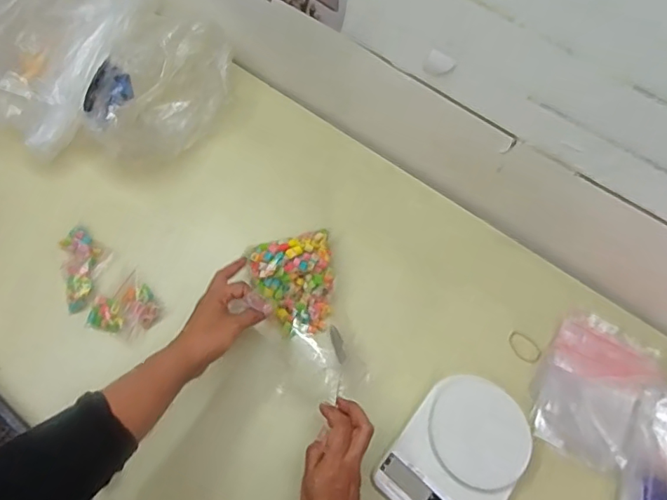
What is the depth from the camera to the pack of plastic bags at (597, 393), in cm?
64.2
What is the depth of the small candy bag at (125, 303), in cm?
70.0
